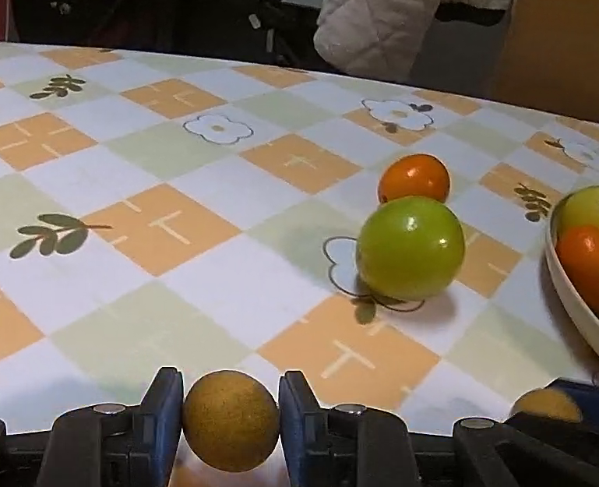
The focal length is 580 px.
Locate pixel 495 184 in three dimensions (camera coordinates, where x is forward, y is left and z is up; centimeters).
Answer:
(38.5, -13.6, 4.0)

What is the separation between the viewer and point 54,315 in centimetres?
21.2

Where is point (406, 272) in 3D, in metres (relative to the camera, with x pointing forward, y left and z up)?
(0.240, -0.045, -0.012)

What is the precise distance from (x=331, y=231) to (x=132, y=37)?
1.05m

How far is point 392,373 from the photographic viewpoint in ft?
0.74

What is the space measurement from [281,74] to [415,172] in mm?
210

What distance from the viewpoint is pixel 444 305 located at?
26.7cm

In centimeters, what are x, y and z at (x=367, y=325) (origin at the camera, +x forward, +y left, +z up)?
(24.6, -2.9, -3.5)

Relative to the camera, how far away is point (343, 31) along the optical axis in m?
0.83

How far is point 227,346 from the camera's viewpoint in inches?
8.67

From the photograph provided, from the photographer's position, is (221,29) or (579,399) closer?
(579,399)

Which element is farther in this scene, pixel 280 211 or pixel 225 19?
pixel 225 19

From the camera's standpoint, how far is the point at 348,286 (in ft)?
0.87

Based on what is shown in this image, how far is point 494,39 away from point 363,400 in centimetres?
99.0

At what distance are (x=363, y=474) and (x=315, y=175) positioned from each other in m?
0.27

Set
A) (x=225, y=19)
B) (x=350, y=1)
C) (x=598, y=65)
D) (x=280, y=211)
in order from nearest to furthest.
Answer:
(x=280, y=211) → (x=598, y=65) → (x=350, y=1) → (x=225, y=19)

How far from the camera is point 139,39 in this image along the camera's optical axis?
1.17 metres

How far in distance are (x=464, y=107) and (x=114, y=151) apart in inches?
12.52

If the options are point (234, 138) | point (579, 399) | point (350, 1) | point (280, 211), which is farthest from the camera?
point (350, 1)

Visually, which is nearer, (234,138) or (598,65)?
(234,138)

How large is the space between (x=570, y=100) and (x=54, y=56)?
24.05 inches

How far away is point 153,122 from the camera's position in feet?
1.16

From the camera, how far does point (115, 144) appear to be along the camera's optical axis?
324 mm
